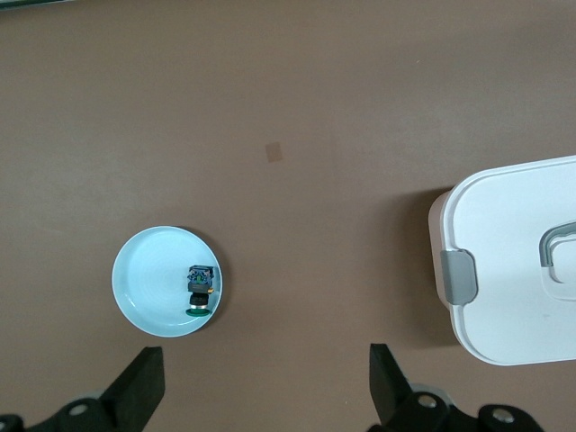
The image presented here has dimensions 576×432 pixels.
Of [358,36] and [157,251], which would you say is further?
[157,251]

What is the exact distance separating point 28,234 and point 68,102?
0.779ft

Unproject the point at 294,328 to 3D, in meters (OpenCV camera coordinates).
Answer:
(0.006, 0.180, 0.580)

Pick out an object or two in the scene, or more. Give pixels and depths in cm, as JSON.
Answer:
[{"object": "light blue plate", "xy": [144, 279], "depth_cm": 58.8}]

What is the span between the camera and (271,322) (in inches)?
22.89

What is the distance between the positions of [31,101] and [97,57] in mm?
137

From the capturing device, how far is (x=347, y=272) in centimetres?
56.8

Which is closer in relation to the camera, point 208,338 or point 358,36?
point 358,36

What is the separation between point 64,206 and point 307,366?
49.3 centimetres

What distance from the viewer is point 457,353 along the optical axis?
566mm

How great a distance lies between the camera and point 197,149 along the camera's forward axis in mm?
569

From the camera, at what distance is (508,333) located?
15.96 inches

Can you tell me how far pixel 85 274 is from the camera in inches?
23.44

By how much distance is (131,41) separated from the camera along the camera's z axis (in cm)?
56.3

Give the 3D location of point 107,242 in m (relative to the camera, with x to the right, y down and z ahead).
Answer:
(-0.311, 0.039, 0.589)

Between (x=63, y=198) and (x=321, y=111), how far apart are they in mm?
458

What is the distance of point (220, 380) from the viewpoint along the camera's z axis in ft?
1.95
